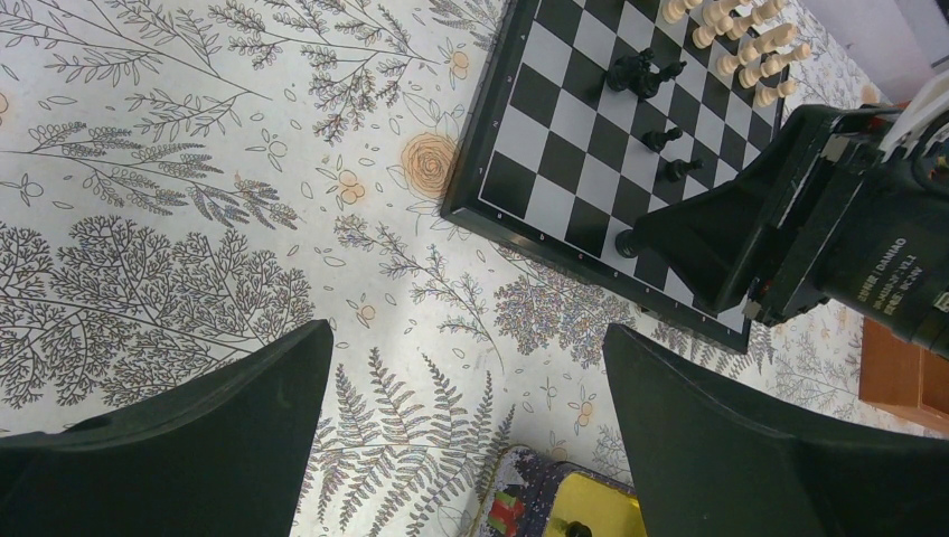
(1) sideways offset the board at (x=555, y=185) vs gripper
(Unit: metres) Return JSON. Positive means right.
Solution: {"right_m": 0.051}
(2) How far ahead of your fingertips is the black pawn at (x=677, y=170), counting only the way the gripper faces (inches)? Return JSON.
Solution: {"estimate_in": 8.0}
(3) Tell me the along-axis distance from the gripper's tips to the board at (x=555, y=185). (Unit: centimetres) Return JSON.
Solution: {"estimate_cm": 15.6}
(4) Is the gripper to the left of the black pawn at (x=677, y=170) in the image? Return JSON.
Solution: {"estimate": true}
